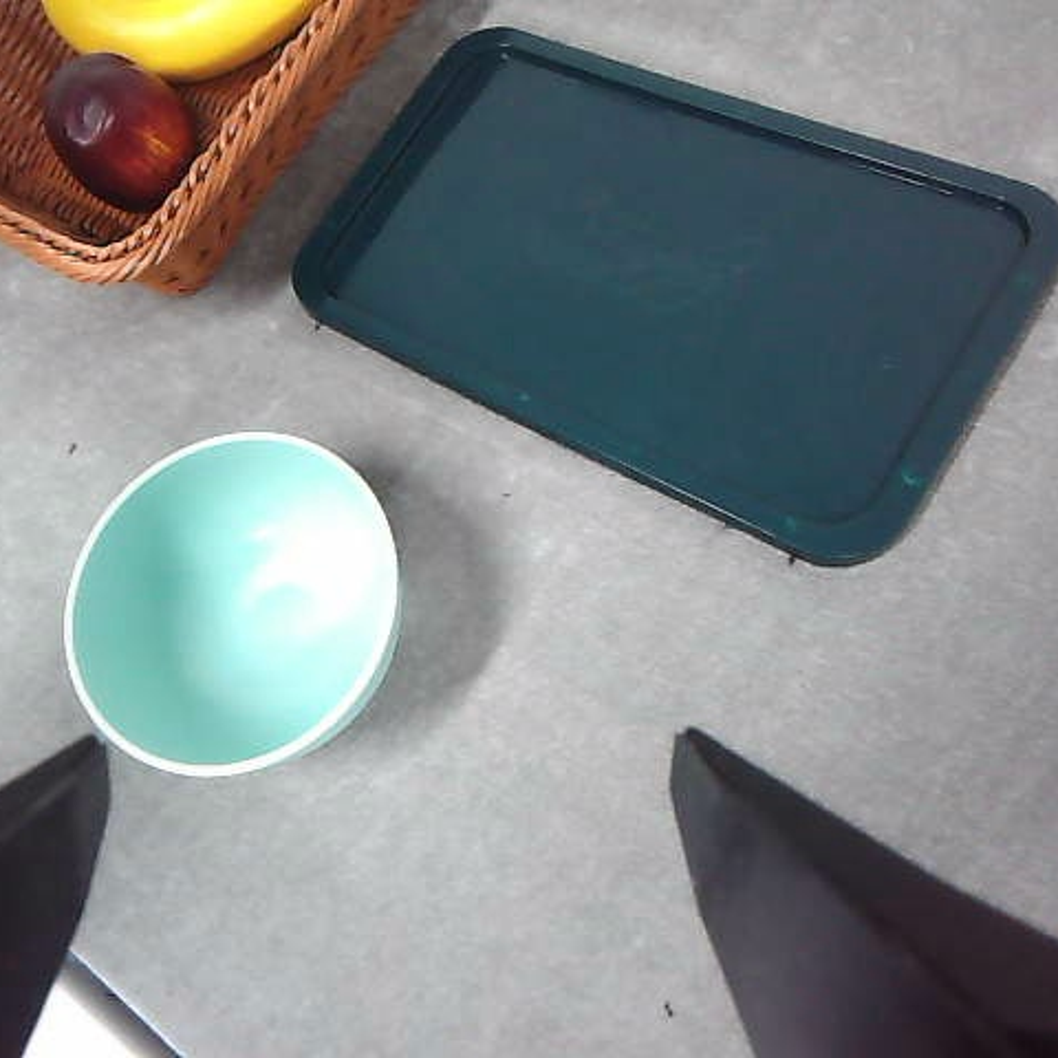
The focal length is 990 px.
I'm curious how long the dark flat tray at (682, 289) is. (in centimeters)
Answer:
Estimated 27.0 centimeters.
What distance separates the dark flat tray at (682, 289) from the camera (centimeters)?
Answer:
Its depth is about 38.6 centimeters.
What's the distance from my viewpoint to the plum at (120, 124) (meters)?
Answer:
Maybe 0.427 meters.
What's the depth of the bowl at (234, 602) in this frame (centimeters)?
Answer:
It's roughly 38.7 centimeters from the lens.
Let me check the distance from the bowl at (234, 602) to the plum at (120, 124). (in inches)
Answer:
The distance is about 8.4 inches.
